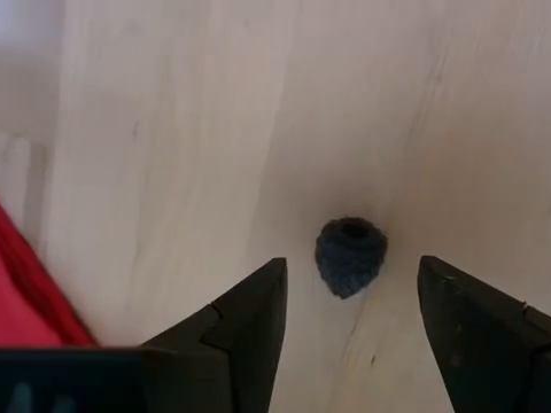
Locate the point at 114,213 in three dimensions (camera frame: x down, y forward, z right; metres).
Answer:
(0.003, 0.156, -0.065)

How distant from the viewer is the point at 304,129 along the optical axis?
0.414ft

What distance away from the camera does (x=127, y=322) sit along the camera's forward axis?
164 millimetres

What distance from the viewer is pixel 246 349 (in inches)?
2.62

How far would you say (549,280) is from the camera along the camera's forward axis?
11.0 centimetres

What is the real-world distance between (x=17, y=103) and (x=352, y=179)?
0.14 meters

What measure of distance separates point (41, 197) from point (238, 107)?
0.10 metres

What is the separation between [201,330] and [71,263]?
0.13 meters

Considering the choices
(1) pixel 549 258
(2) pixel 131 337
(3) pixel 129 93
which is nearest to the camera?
(1) pixel 549 258

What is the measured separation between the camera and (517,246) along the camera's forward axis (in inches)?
4.37

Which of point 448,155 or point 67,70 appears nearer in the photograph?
point 448,155

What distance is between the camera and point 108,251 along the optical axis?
0.16m

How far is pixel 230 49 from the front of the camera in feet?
0.43

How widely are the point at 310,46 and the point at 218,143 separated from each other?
0.05 m

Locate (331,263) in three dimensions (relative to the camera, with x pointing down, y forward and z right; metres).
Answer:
(0.018, 0.116, 0.018)

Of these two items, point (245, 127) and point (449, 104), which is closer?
point (449, 104)

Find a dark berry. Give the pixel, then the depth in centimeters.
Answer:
(349,255), 11.3 centimeters

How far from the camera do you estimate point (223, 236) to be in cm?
14.3
